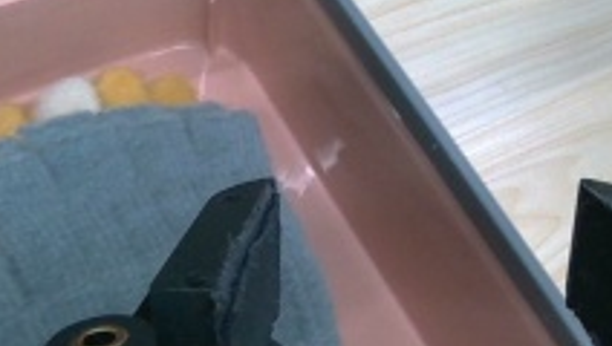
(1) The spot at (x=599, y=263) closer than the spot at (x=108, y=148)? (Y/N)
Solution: Y
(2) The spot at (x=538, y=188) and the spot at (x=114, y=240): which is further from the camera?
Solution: the spot at (x=538, y=188)
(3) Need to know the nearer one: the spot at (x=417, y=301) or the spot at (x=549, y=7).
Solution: the spot at (x=417, y=301)
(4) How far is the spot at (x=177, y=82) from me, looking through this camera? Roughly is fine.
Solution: 27 centimeters
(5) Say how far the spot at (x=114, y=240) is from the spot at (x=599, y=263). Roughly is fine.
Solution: 14 centimeters
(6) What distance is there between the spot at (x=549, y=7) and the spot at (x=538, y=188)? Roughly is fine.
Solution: 12 centimeters
